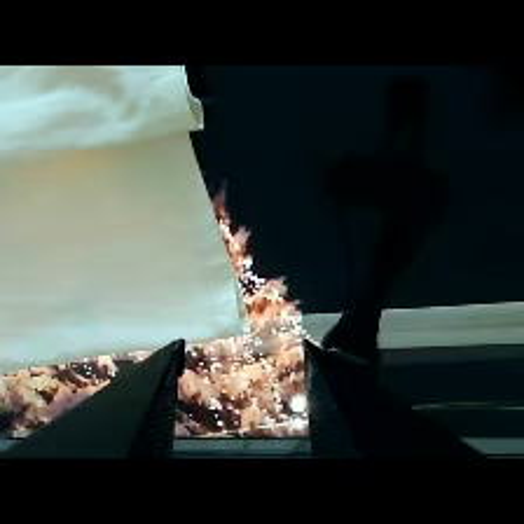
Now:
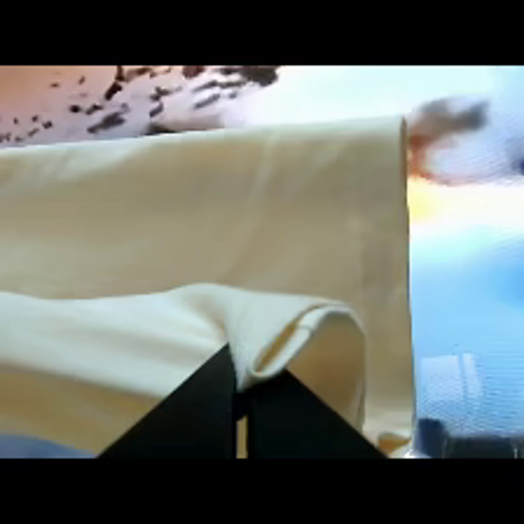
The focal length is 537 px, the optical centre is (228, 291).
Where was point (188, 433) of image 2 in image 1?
on the gripper
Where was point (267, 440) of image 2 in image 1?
on the gripper
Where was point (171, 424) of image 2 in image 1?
on the gripper
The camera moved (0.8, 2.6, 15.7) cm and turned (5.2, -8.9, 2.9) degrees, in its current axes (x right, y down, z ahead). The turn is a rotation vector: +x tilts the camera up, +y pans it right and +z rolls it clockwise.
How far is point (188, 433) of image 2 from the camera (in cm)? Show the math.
Match in image 1: it moves with the camera, so can't triangulate
Estimated depth ≈ 10.5 cm
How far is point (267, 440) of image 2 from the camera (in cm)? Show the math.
Match in image 1: it moves with the camera, so can't triangulate
Estimated depth ≈ 10.2 cm
